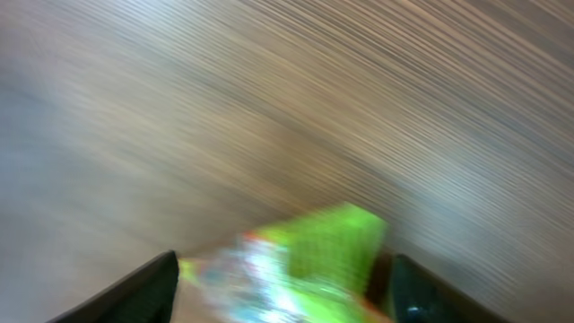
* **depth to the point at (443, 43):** 15 centimetres
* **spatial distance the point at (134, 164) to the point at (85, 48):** 7 centimetres
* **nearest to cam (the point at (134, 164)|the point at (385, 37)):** The point at (385, 37)
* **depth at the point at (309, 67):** 16 centimetres
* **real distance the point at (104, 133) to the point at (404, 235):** 21 centimetres
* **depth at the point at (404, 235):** 19 centimetres
